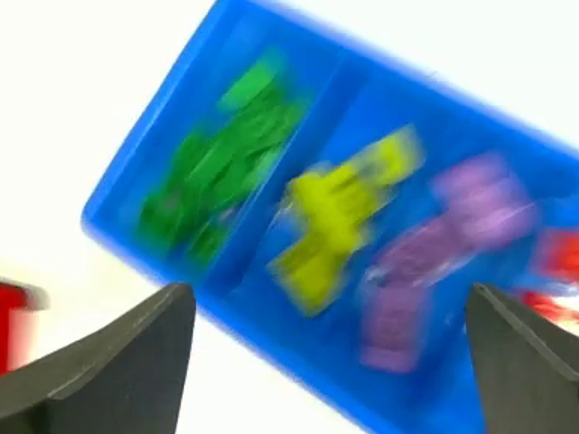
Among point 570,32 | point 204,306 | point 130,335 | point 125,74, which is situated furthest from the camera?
point 125,74

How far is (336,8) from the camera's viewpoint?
46.1 centimetres

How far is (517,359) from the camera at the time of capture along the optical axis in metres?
0.106

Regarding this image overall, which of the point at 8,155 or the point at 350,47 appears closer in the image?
the point at 350,47

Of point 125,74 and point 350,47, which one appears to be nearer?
point 350,47

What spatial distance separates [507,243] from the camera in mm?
373

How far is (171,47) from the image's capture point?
499mm

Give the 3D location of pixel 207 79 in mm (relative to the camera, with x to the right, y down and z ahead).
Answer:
(-59, -100, 436)

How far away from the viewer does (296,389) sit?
42.2 centimetres

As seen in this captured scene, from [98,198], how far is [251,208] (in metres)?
0.102

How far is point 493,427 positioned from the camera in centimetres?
12.3

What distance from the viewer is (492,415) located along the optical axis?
0.409 feet

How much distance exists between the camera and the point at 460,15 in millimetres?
431

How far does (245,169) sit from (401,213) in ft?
0.377

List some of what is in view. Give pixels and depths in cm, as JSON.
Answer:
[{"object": "tray", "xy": [285, 359], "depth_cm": 34.3}]

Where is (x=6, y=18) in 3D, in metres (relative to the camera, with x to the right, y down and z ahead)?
(-0.256, -0.180, 0.555)

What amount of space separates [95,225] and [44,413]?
0.334 m

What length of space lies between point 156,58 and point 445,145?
0.254 meters
